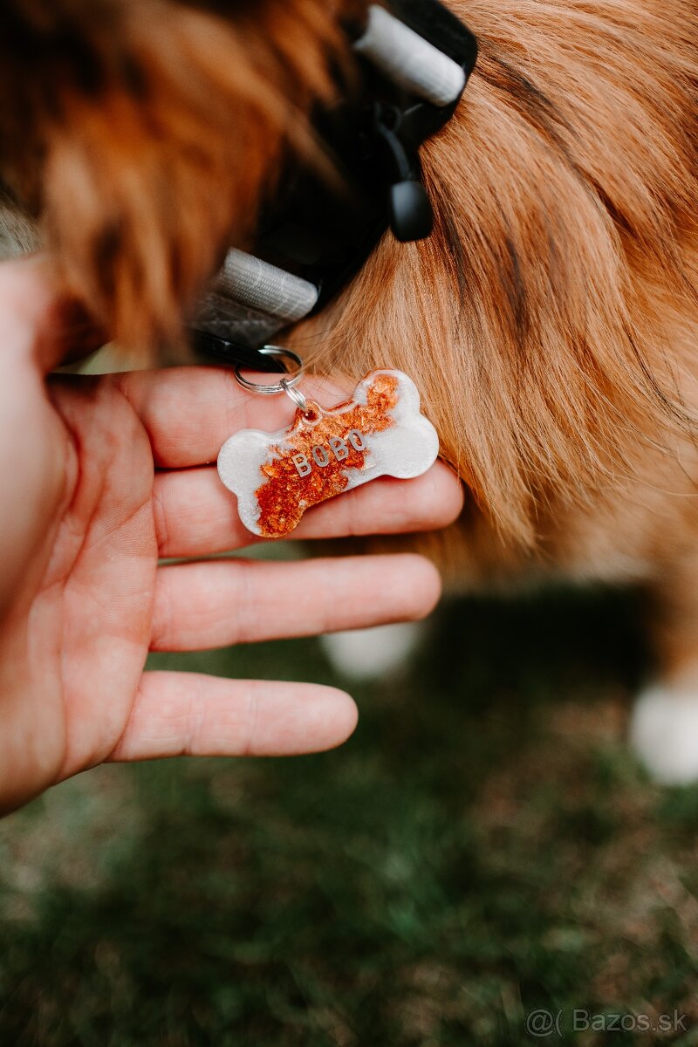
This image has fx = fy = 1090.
Looking at the picture, what's the actual width of the split ring located at (283, 382), in centimetres? Answer in a sentence.
The estimated width of the split ring located at (283, 382) is 1.6 centimetres.

Please, the length of the bone-shaped dog tag located at (329, 452), in centimetres? Answer in a sentence.
In the real world, the longest dimension of the bone-shaped dog tag located at (329, 452) is about 4.7 centimetres.

